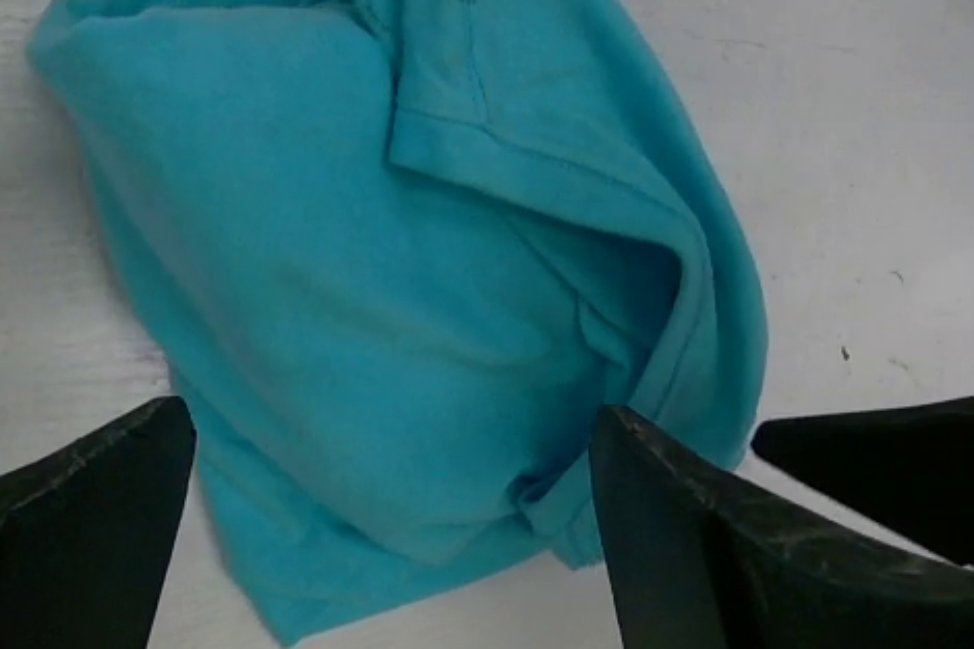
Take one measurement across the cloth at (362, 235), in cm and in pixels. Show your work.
True span ≈ 17.2 cm
Edges: (143, 320), (682, 111)
Span in pixels = √((682 - 143)² + (320 - 111)²) = 578 px
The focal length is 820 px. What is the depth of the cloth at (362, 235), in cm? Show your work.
Depth = focal length · true span / span in pixels = 820 · 17.2 / 578 = 24.4 cm
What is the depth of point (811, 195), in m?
0.350
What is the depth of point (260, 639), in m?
0.291
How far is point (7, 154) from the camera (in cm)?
22.4
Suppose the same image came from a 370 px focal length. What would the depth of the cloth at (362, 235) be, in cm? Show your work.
Depth = focal length · true span / span in pixels = 370 · 17.2 / 578 = 11.0 cm
